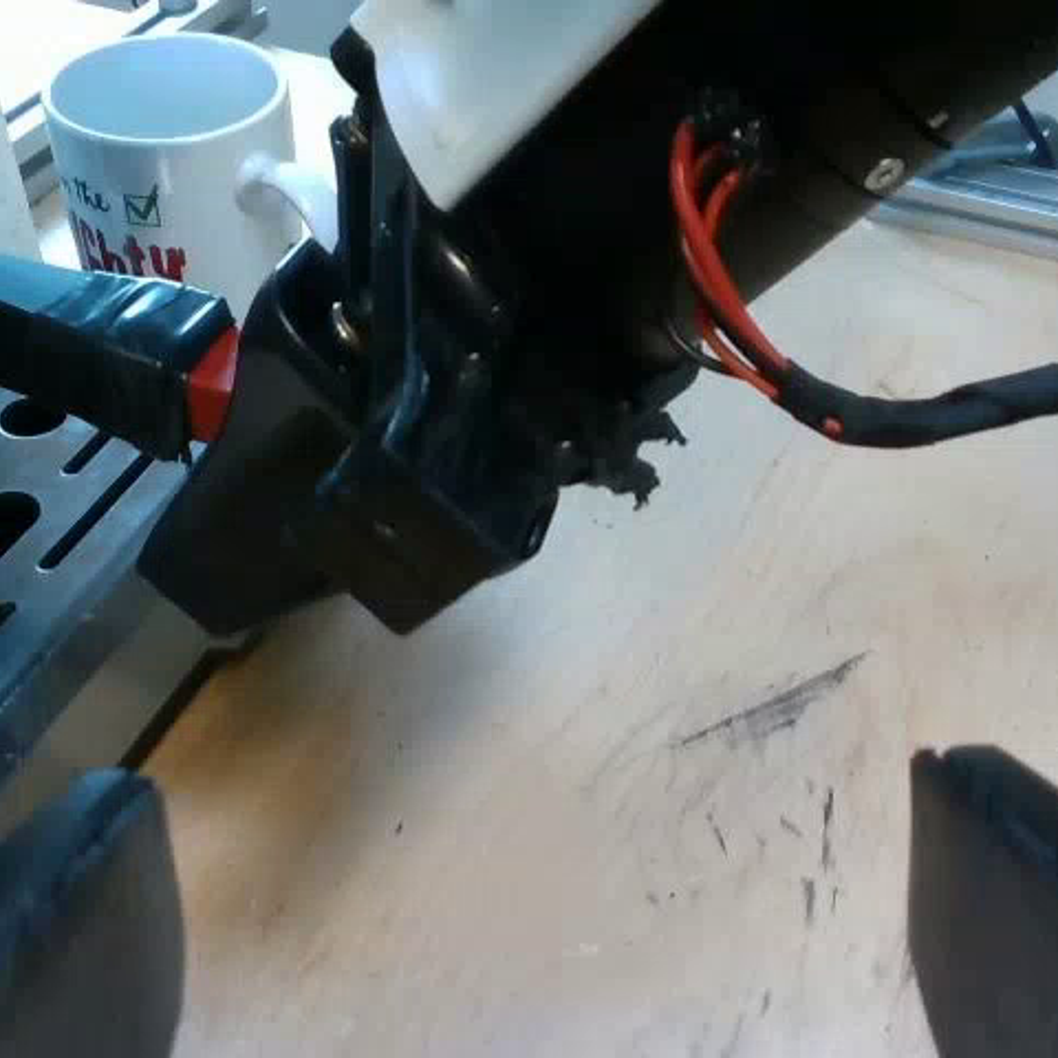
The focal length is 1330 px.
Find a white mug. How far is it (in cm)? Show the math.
Pixel: (186, 186)
Edges: (69, 208), (291, 153)
Span in pixels = √((291 - 69)² + (208 - 153)²) = 229 px
Actual span ≈ 7.6 cm
Depth = focal length × actual span / span in pixels = 1330 × 7.6 / 229 = 44.1 cm
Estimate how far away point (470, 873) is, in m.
0.347
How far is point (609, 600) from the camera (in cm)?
41.8
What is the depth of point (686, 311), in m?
0.192
